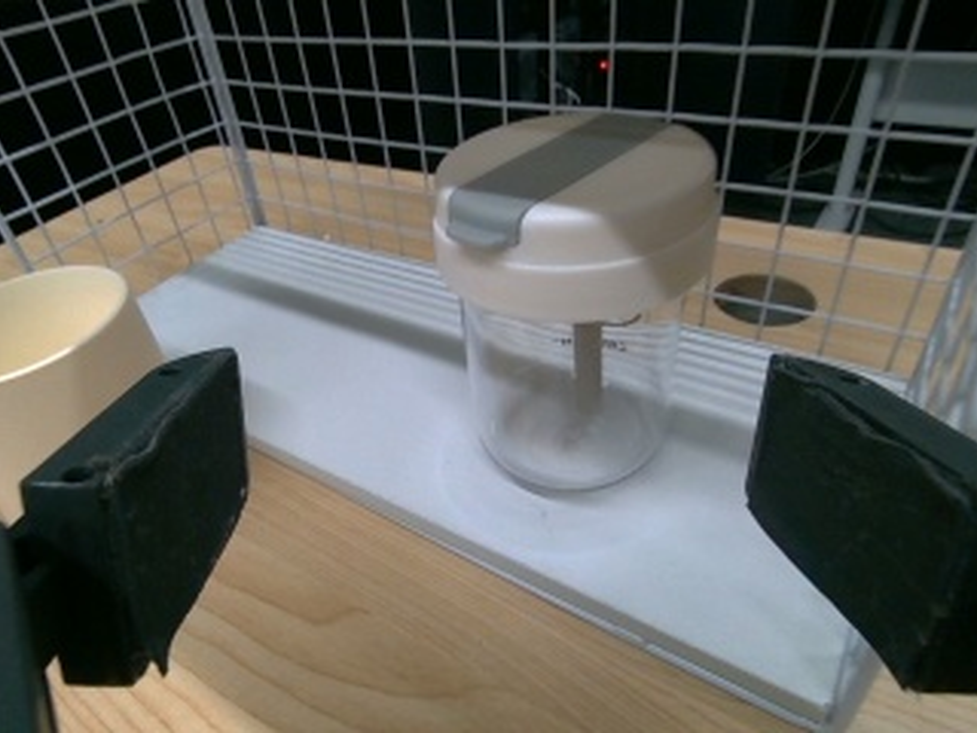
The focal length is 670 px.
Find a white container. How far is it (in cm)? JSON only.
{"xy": [578, 200], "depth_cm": 17.0}
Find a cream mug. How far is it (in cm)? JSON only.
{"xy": [16, 407], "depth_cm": 22.3}
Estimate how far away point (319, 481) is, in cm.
27.9
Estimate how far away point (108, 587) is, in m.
0.064
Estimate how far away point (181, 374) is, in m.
0.086
